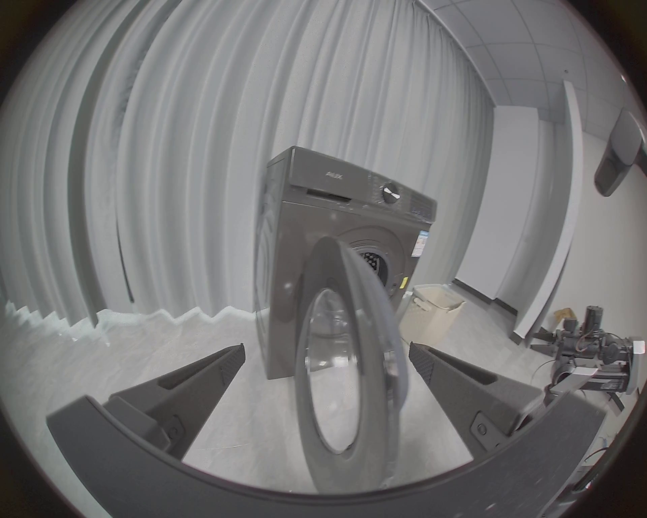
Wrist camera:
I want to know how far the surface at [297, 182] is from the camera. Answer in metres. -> 0.354 m
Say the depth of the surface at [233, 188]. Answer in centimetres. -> 71.4 cm
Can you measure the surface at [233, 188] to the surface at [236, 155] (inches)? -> 5.9 in
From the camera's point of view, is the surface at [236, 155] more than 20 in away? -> yes
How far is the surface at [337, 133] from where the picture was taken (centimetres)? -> 78.3 cm
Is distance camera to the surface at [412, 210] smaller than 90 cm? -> yes
